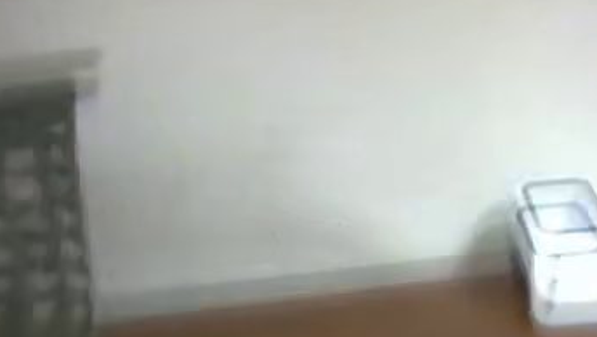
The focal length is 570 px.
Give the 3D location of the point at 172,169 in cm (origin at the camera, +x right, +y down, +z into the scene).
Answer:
(-13.8, 0.1, 65.0)

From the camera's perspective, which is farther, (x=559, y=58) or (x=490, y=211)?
(x=490, y=211)

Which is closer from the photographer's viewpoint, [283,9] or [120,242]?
[283,9]

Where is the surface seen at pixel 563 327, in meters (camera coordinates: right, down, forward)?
(0.240, 0.145, 0.484)

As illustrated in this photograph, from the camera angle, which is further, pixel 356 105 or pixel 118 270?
pixel 118 270

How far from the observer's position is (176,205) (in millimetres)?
660

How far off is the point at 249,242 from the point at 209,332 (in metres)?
0.122

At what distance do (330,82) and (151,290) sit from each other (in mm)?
324

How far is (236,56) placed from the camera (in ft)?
2.010

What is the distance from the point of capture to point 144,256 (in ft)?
2.224

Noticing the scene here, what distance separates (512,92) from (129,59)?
415 millimetres

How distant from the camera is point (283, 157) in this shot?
2.090 feet

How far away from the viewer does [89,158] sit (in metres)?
0.653

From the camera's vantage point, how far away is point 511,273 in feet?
1.951

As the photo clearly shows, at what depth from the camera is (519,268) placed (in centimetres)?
60.3

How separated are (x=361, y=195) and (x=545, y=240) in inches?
8.28

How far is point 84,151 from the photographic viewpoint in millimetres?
652

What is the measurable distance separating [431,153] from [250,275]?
0.255 metres

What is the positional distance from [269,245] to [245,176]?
8.8 centimetres

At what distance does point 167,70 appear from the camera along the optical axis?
0.622 metres

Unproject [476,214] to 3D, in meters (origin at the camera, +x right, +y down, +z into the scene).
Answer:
(0.208, 0.054, 0.639)
